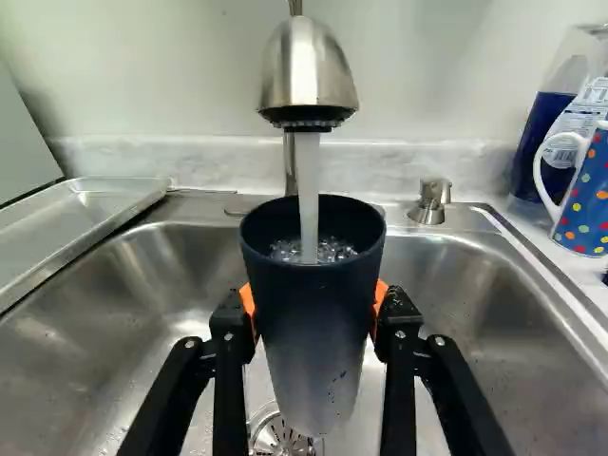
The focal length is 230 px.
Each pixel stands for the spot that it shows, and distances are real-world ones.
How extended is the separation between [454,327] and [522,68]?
39.7 centimetres

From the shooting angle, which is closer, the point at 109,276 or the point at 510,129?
the point at 109,276

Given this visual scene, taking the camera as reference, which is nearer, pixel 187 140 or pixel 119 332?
pixel 119 332

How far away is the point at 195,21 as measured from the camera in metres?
0.332

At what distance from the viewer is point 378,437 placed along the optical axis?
0.295 meters

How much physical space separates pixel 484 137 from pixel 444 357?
0.419 m

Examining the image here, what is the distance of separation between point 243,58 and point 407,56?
0.249m

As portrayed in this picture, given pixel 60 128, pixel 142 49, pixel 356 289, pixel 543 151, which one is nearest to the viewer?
pixel 356 289

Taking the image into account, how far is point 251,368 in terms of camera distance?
1.216 ft

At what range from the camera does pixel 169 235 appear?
36.1cm

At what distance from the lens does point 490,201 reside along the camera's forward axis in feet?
1.266

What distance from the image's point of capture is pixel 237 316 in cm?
12.1

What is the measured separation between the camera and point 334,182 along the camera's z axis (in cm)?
42.0

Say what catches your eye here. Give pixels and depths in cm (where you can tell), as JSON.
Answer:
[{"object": "dark cup", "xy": [309, 343]}, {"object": "shallow metal tray", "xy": [143, 199], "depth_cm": 36.6}, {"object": "soap pump", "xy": [429, 201], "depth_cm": 32.3}, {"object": "faucet", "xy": [309, 71], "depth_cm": 9.8}]

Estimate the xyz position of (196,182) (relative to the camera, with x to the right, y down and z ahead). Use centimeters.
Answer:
(-23.1, -10.7, 45.0)

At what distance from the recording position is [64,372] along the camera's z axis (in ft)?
0.849

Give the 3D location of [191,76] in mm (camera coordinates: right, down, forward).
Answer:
(-202, -268, 375)

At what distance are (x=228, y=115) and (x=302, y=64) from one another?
367mm
